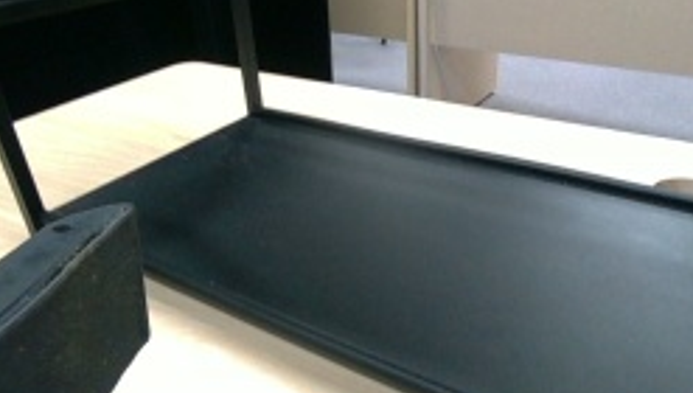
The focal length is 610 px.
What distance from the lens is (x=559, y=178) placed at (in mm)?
346

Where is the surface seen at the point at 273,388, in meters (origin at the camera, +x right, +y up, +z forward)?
(-0.029, -0.078, 0.249)

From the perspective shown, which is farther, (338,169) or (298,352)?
(338,169)

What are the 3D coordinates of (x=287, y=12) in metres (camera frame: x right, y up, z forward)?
(-0.130, 0.410, 1.359)

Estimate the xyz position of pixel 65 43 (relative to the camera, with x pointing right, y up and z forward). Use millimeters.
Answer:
(-537, 294, 1181)

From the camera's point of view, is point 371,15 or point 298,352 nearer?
point 298,352

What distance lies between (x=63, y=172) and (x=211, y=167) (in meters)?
0.12

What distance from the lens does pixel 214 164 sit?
1.313ft

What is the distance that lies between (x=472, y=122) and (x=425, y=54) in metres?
1.32

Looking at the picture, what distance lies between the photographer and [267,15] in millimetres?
1312

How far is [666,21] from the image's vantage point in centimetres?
127.0

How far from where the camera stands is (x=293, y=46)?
139.2 centimetres

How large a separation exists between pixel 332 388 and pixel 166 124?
0.32 metres

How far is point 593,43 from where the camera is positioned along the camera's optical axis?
4.555 feet

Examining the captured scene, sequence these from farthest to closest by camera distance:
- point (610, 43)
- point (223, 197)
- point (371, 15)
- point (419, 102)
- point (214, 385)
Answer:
point (371, 15) → point (610, 43) → point (419, 102) → point (223, 197) → point (214, 385)

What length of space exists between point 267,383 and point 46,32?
3.626 feet

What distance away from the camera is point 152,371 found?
0.26 metres

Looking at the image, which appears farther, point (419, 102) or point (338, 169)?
point (419, 102)

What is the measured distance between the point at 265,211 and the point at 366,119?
17.1 centimetres

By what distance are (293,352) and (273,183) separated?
5.23 inches

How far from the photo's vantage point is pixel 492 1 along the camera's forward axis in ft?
4.91

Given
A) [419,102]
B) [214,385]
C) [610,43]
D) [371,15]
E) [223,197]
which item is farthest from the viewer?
[371,15]

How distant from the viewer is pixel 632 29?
4.331 ft
